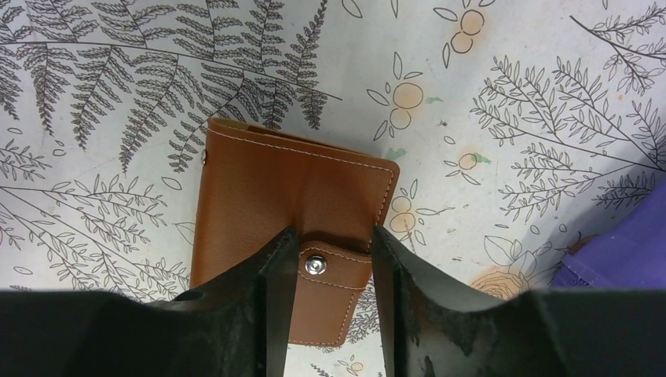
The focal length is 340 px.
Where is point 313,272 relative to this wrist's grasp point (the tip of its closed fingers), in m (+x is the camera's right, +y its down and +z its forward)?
(-0.009, 0.017, 0.001)

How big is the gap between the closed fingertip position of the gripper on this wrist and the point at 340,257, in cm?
1.1

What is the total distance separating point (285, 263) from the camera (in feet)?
0.376

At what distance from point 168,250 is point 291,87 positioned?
98 mm

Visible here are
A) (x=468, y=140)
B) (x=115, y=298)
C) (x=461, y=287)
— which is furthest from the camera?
(x=468, y=140)

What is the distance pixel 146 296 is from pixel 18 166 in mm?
81

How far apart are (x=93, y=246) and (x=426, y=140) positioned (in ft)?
0.537

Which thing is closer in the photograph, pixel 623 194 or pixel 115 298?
pixel 115 298

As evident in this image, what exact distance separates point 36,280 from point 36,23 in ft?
0.392

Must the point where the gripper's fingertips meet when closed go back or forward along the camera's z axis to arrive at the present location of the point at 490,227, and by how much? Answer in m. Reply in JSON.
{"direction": "forward", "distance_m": 0.023}

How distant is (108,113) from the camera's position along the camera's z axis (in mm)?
137

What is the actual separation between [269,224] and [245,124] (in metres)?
0.043

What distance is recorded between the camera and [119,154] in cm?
14.4

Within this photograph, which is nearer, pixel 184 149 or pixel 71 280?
pixel 184 149

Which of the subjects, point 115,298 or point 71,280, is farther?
point 71,280

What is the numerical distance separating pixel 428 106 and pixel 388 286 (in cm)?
8.2

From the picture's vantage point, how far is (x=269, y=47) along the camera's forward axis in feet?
0.431

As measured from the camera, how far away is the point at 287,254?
0.120 m

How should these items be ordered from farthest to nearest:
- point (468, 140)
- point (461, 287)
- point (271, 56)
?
1. point (468, 140)
2. point (271, 56)
3. point (461, 287)

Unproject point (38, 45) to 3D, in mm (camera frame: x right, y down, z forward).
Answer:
(-111, -54, 125)

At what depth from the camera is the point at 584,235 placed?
180 mm

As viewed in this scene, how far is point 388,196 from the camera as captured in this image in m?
0.143

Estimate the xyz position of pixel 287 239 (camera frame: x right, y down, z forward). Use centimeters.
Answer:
(-1.8, 1.7, 12.7)

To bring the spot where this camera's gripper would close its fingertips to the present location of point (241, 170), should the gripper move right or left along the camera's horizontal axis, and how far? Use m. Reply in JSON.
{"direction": "left", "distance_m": 0.037}

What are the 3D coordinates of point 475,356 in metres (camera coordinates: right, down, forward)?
(0.019, 0.023, 0.047)

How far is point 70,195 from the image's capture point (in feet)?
0.490

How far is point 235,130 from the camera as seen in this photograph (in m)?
0.128
